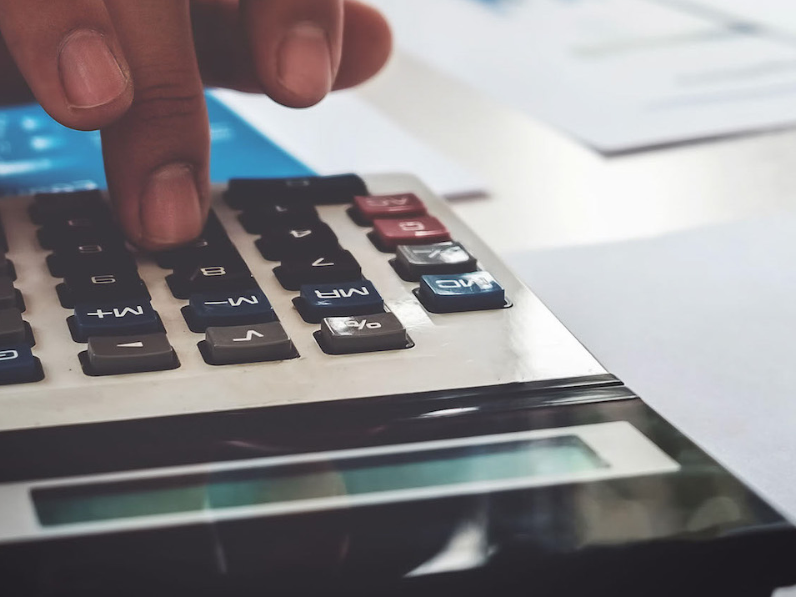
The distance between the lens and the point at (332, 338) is 13.3 inches.
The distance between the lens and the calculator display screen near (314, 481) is 11.7 inches.
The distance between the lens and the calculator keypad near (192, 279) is 14.2 inches.
